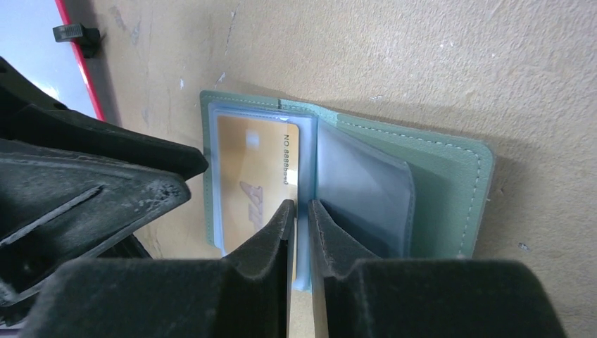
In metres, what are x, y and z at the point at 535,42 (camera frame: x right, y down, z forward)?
(0.064, -0.037, 0.084)

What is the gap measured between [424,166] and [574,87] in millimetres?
47

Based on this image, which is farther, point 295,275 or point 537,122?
point 295,275

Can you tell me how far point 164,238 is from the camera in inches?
12.70

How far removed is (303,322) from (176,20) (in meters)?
0.22

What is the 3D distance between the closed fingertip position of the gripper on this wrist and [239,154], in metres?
0.05

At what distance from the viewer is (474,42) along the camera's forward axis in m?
0.09

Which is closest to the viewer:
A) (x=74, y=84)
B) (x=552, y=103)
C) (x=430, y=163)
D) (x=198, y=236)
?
(x=552, y=103)

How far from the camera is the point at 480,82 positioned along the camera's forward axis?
0.10 meters

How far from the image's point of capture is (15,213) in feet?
0.41

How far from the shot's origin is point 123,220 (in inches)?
5.27

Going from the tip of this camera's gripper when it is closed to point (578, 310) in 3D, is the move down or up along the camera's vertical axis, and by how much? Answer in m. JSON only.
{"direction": "down", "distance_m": 0.025}

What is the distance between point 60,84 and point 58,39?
5.3 cm

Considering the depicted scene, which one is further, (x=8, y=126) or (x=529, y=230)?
(x=8, y=126)

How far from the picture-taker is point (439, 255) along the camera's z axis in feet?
0.38

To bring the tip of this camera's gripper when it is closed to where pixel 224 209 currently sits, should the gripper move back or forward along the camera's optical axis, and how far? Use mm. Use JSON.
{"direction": "forward", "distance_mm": 35}

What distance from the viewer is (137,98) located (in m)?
0.29

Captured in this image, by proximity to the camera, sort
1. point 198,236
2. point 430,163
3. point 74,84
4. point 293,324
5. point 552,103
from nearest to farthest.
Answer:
point 552,103
point 430,163
point 293,324
point 198,236
point 74,84

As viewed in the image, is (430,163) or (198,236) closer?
(430,163)

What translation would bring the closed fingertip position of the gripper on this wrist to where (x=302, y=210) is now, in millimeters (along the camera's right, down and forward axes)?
(1, 3, 1)

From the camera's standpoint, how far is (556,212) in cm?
8.9

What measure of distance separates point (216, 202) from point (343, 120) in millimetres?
100

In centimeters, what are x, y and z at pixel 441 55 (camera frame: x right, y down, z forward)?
(4.6, -3.9, 10.1)

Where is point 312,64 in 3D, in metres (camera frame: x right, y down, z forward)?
(0.004, -0.050, 0.138)

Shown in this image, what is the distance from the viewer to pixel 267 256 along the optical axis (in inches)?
3.12
